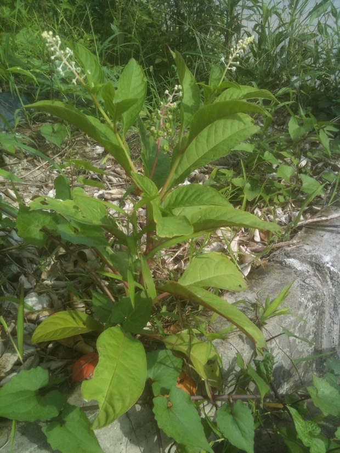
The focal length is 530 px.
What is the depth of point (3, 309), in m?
0.820
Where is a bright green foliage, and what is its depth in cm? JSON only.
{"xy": [115, 375], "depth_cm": 67.1}
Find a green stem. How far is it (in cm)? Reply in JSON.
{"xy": [170, 176], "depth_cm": 77.9}
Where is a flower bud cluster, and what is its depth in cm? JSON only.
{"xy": [165, 116], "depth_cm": 78.3}
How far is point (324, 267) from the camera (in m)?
0.981
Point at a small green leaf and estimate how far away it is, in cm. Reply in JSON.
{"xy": [219, 309], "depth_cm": 69.8}
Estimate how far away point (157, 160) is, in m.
0.800
